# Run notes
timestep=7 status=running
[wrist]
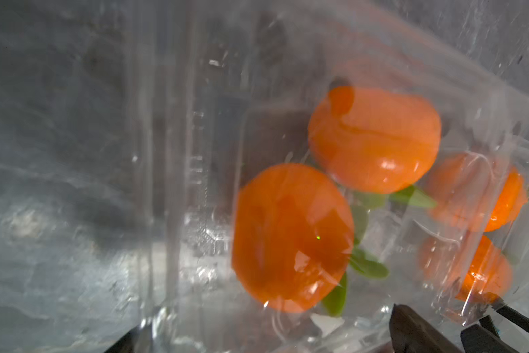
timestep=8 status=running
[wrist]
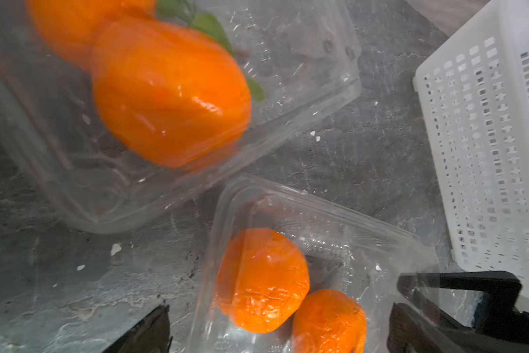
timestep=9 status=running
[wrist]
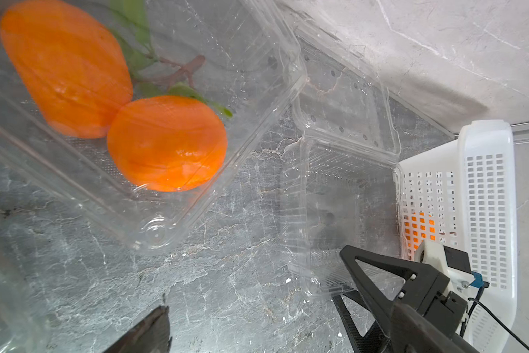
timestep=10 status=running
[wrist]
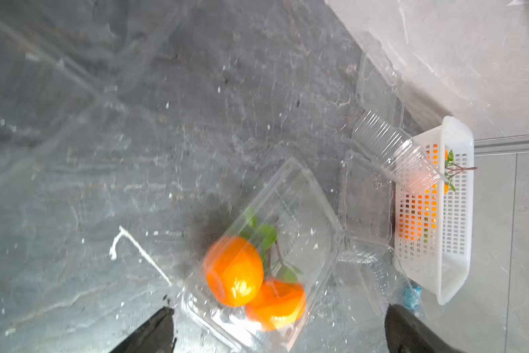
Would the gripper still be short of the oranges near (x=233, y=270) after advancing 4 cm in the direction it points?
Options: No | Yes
Yes
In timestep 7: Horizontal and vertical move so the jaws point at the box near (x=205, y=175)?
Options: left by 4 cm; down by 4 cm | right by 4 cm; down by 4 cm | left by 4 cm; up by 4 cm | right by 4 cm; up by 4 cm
left by 4 cm; up by 4 cm
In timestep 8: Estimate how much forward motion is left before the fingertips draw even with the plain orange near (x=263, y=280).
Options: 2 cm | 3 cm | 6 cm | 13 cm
3 cm
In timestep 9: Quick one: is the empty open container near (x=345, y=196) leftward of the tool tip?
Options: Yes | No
No
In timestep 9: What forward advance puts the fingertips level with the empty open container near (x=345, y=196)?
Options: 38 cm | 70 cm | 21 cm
21 cm
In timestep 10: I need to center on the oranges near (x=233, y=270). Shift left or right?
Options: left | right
left
